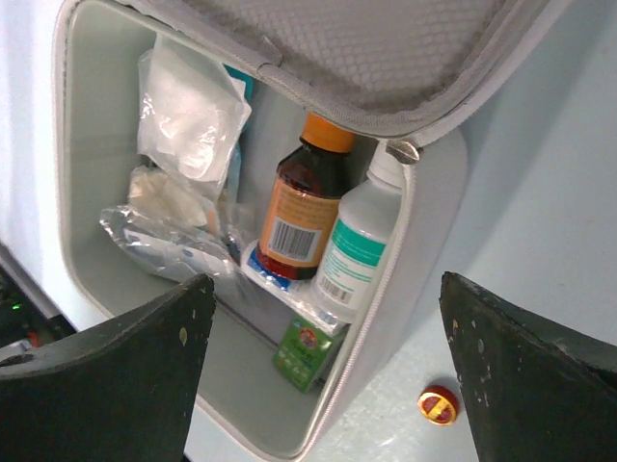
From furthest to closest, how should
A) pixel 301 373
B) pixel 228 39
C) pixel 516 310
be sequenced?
pixel 301 373
pixel 228 39
pixel 516 310

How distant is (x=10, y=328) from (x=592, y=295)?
2.357ft

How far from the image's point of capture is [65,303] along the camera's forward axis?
57.6 cm

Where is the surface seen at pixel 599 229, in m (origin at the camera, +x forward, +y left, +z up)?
(0.191, -0.140, 0.001)

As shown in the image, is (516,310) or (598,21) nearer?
(516,310)

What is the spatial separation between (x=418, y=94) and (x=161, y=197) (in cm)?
24.8

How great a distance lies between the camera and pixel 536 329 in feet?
0.293

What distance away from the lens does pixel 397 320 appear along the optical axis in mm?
228

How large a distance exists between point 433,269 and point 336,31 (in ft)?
0.494

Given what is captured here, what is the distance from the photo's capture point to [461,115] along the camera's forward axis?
5.24 inches

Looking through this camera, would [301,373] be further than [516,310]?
Yes

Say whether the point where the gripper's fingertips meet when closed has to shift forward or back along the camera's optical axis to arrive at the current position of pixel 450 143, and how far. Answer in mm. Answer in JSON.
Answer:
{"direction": "forward", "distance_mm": 30}

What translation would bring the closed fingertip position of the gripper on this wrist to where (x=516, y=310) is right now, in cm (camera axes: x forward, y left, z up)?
(-4.6, -4.6, -0.2)

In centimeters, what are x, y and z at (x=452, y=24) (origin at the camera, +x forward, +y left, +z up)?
(13.1, -4.7, 6.7)

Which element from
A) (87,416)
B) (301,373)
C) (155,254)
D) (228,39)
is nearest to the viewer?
(87,416)

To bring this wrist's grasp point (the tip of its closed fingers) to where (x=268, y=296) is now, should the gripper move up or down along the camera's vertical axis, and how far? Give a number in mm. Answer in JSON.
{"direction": "down", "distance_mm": 33}

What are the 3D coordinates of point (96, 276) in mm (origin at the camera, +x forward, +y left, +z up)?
(346, 173, -37)

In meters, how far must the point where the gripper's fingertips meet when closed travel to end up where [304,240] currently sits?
0.092

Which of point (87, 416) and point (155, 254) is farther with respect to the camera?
point (155, 254)

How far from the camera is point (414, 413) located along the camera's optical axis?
28.4cm

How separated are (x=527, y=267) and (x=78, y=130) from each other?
1.004 ft

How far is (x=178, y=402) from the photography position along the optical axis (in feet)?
0.377

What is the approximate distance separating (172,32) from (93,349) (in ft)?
0.578

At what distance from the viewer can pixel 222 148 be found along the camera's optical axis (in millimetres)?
273

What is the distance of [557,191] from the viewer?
198mm

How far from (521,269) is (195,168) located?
0.215m

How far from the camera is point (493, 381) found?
0.330 feet
